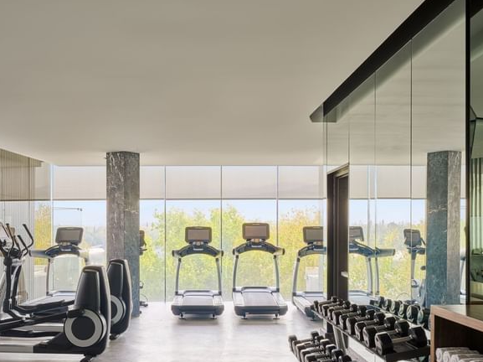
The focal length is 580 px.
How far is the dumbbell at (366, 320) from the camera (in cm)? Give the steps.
Edges: (342, 328), (384, 313)
Physical size: about 29.5 cm
Apparent size = sqrt((384 - 342)^2 + (328 - 313)^2) = 45 px
Distance = focal length * physical size / apparent size = 580 * 29.5 / 45 = 380.2 cm
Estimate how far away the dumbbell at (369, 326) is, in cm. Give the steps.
Edges: (347, 326), (386, 326)
Physical size: about 24.3 cm
Apparent size = 386 - 347 = 39 px
Distance = focal length * physical size / apparent size = 580 * 24.3 / 39 = 361.4 cm
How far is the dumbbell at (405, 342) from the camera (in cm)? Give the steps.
Edges: (375, 345), (427, 337)
Physical size: about 28.8 cm
Apparent size = sqrt((427 - 375)^2 + (345 - 337)^2) = 53 px
Distance = focal length * physical size / apparent size = 580 * 28.8 / 53 = 315.2 cm
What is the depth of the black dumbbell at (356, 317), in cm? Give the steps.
Edges: (338, 326), (374, 308)
Physical size: about 27.7 cm
Apparent size = sqrt((374 - 338)^2 + (326 - 308)^2) = 40 px
Distance = focal length * physical size / apparent size = 580 * 27.7 / 40 = 401.6 cm
